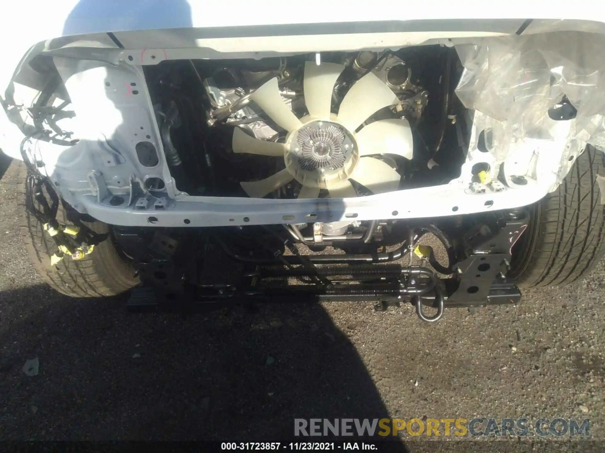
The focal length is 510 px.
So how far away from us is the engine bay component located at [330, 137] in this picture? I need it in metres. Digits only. 1.218
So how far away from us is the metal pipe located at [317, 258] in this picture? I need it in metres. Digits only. 1.475
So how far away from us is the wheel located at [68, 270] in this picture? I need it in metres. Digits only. 1.391
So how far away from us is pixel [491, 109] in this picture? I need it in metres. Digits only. 1.046
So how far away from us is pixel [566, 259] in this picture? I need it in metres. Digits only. 1.352
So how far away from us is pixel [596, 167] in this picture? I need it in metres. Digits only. 1.231
